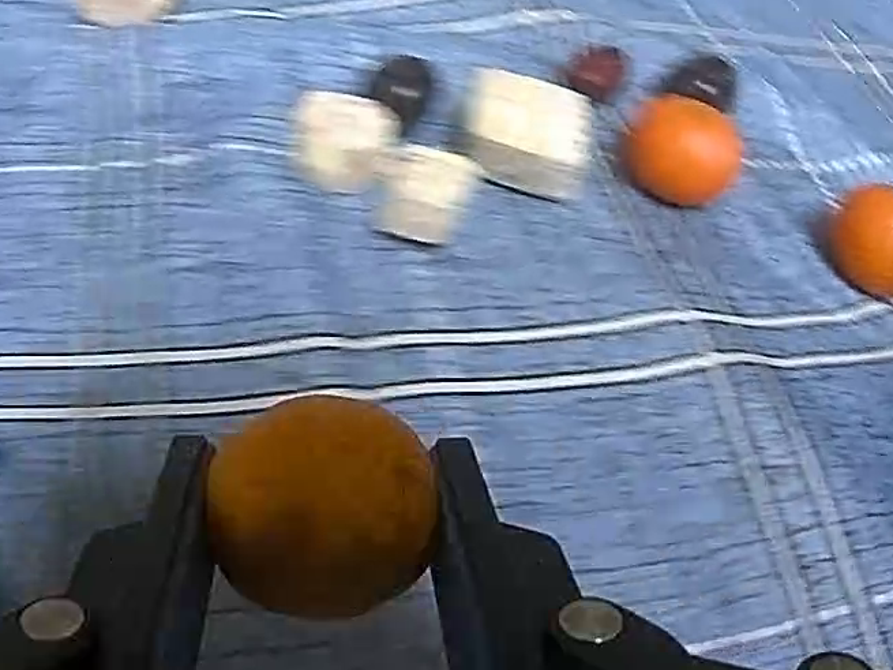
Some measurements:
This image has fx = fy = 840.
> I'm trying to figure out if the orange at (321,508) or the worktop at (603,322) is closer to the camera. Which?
The orange
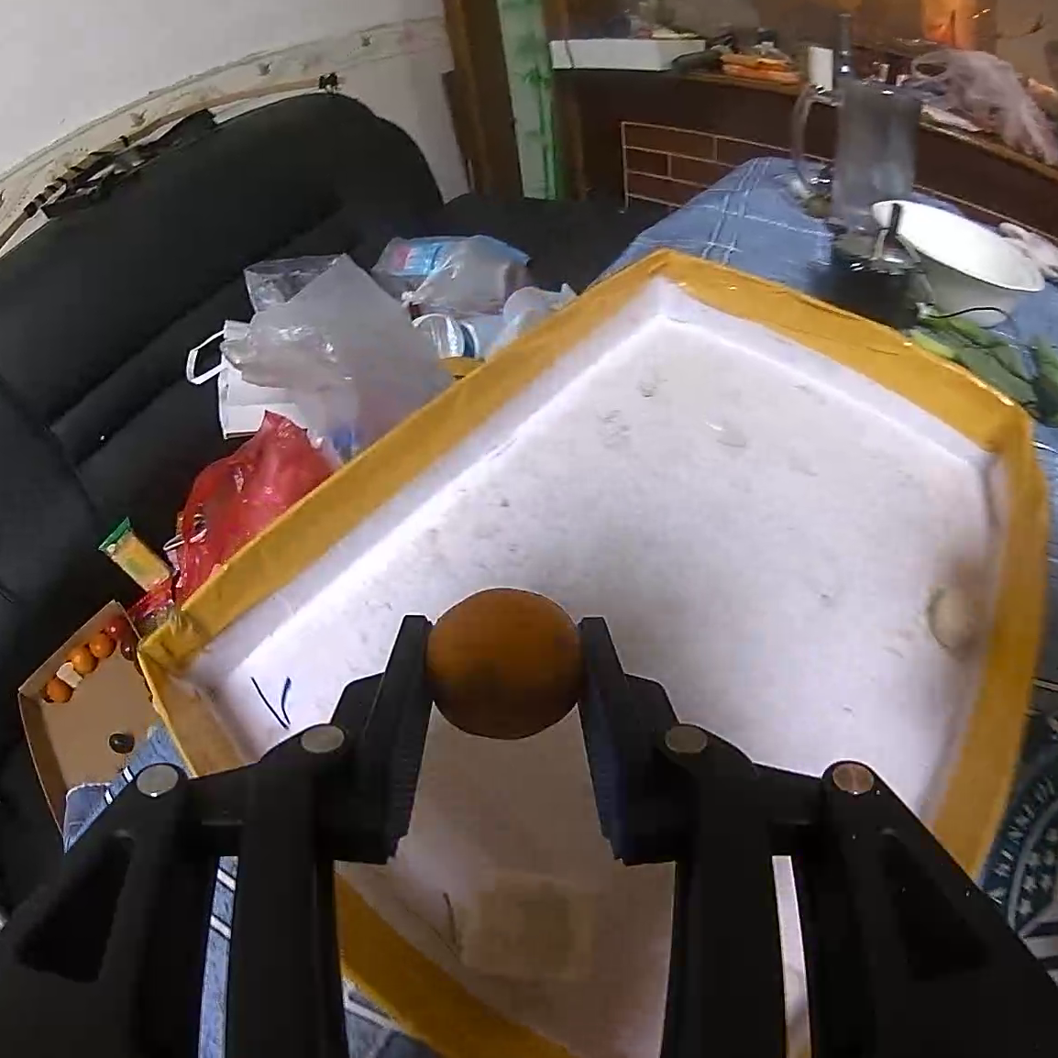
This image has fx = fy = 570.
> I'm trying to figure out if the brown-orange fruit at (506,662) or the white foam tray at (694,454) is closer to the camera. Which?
The brown-orange fruit
